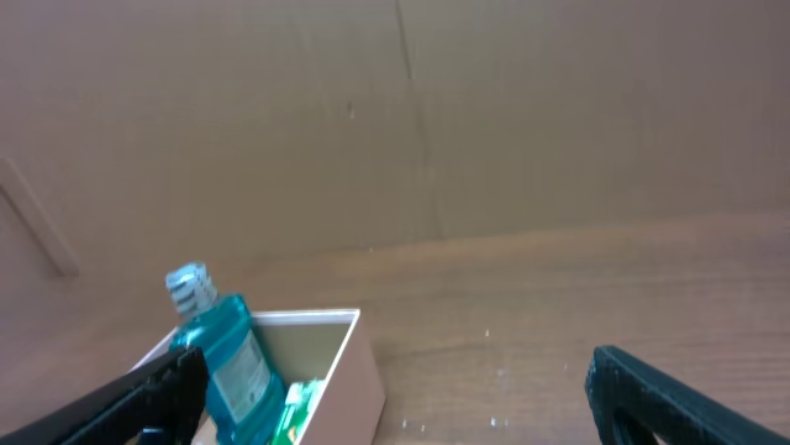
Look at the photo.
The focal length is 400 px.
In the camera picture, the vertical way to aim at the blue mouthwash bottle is down.
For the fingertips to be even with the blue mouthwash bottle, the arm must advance 7 inches.
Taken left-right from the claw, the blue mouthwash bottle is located 5 inches to the left.
